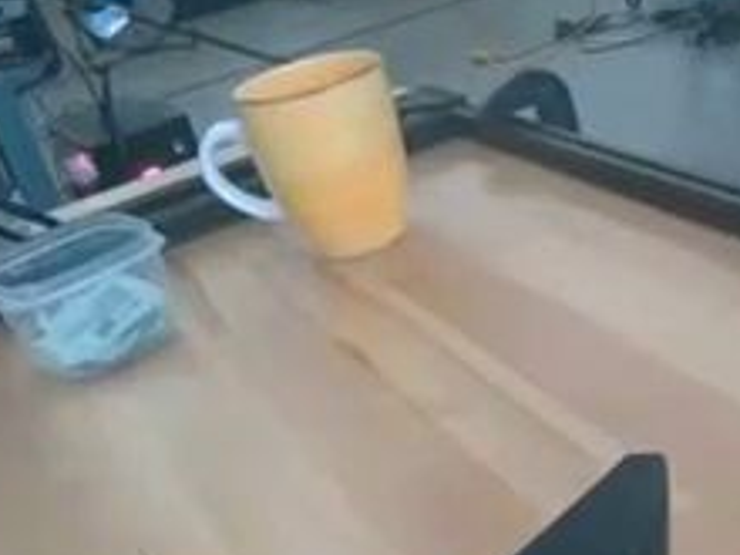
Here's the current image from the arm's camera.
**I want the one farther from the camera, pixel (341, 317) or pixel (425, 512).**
pixel (341, 317)

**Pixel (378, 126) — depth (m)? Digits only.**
0.644

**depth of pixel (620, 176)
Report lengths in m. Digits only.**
0.648

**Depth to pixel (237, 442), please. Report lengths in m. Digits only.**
0.515

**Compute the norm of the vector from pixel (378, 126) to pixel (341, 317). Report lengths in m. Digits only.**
0.117

